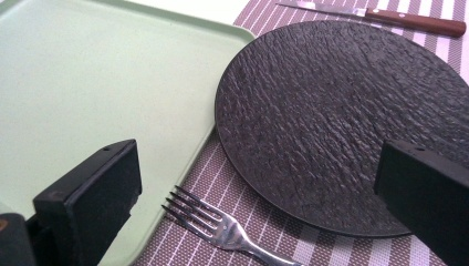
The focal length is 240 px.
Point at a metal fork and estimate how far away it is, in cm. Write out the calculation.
Pixel: (223, 234)
Edge pixels: (223, 248), (238, 222)
Size in the image = √((238 - 223)² + (248 - 222)²) = 30 px
True size ≈ 2.1 cm
Distance = focal length · true size / size in the image = 240 · 2.1 / 30 = 16.8 cm
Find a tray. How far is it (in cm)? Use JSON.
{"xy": [113, 64], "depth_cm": 27.1}
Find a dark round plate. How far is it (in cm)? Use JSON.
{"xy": [333, 87], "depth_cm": 21.7}
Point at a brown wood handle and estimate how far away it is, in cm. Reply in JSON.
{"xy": [444, 27], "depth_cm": 25.2}
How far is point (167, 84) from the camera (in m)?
0.251
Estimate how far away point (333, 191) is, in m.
0.168
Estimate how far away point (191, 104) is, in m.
0.236
